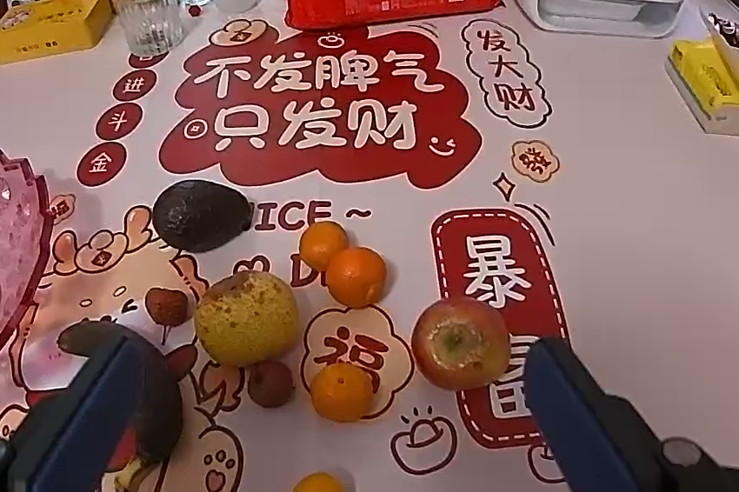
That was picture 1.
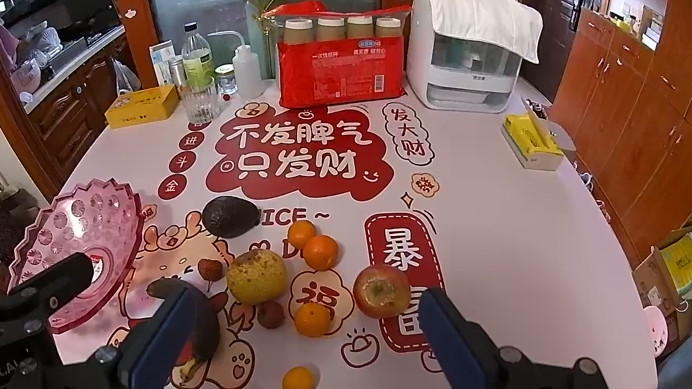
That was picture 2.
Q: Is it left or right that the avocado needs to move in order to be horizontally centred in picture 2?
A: Right
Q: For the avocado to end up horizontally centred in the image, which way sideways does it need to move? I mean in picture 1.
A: Right
